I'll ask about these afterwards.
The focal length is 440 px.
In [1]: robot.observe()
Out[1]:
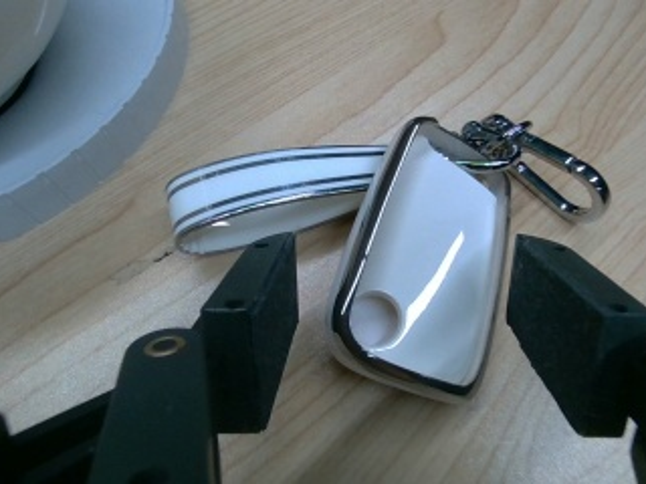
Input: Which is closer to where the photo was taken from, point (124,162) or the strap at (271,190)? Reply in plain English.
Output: Looking at point (124,162) and the strap at (271,190), what sits nearer the lens is the strap at (271,190).
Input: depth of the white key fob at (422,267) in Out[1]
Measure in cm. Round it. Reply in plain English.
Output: The z-distance from the camera to the white key fob at (422,267) in Out[1] is 10cm.
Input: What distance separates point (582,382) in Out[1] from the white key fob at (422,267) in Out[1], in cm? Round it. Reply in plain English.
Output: The direct distance between point (582,382) in Out[1] and the white key fob at (422,267) in Out[1] works out to 4cm.
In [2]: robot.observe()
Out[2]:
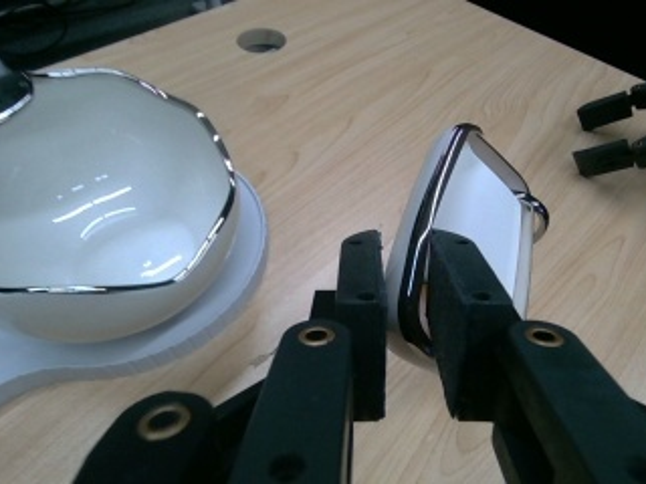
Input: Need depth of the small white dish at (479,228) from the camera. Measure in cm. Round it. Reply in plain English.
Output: The small white dish at (479,228) lies at roughly 12cm from the camera.
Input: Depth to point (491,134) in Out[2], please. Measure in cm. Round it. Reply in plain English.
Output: Looking through the camera, point (491,134) in Out[2] is about 37cm away.
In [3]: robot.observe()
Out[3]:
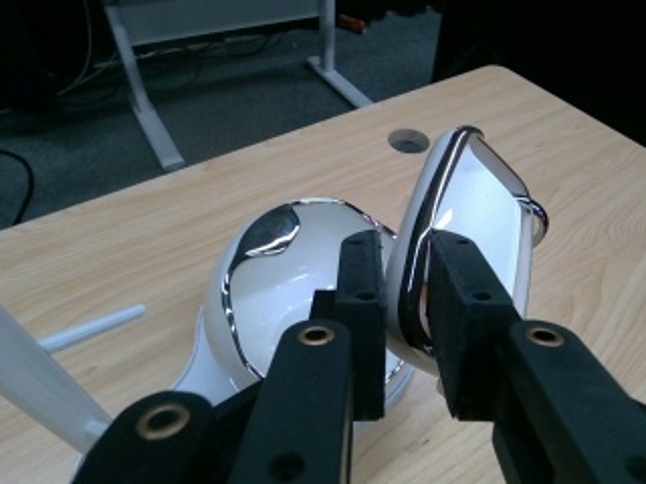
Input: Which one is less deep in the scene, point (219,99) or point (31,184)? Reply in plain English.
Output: Looking at point (219,99) and point (31,184), the camera sits closer to point (31,184).
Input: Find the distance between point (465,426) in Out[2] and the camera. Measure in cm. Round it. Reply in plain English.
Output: The depth of point (465,426) in Out[2] is 22cm.
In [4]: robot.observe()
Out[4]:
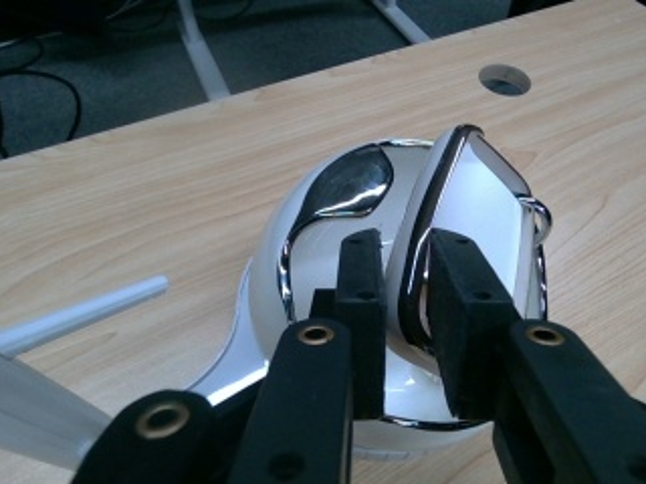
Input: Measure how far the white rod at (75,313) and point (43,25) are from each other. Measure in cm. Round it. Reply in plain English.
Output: Between the white rod at (75,313) and point (43,25), the distance is 175cm.
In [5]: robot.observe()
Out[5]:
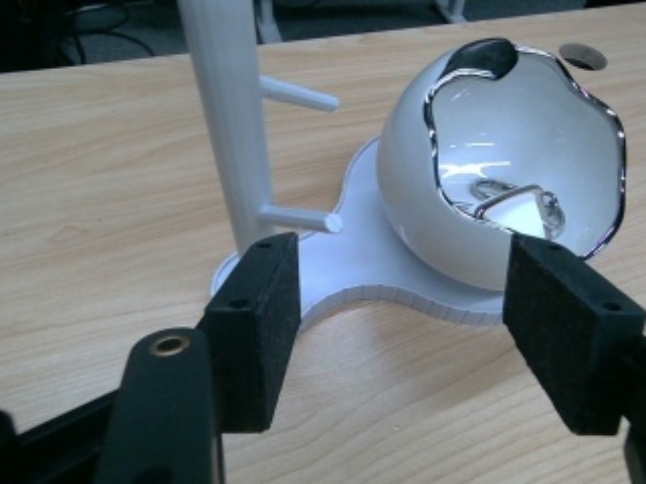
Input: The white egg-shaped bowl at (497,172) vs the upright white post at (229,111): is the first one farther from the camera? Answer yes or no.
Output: Yes
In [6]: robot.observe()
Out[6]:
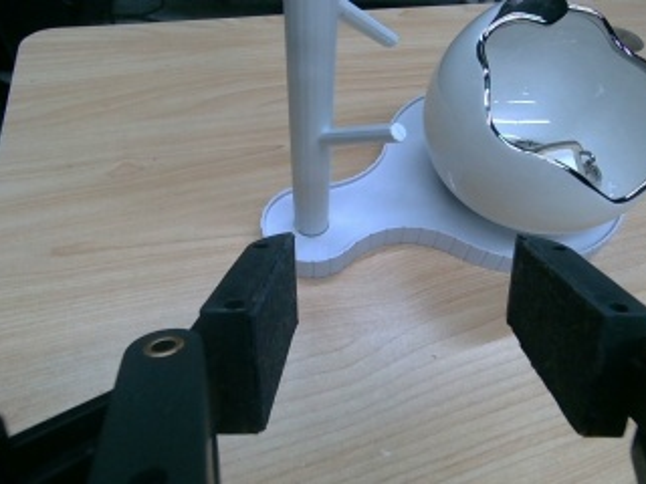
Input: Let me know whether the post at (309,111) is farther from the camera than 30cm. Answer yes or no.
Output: No
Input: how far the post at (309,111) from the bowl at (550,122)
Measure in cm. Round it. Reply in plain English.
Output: The distance from the post at (309,111) to the bowl at (550,122) is 18cm.
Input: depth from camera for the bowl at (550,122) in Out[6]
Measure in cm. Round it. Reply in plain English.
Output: The camera depth at the bowl at (550,122) in Out[6] is 27cm.
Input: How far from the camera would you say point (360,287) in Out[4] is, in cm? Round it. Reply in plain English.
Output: The camera is separated from point (360,287) in Out[4] by 8cm.
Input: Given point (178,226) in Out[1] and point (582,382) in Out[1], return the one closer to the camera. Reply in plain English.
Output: Between point (178,226) in Out[1] and point (582,382) in Out[1], the one that comes first in depth is point (582,382) in Out[1].
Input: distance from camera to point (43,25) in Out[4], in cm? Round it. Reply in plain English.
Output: Seen from the camera, point (43,25) in Out[4] lies at a depth of 149cm.
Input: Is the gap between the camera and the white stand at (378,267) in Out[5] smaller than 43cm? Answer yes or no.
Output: Yes
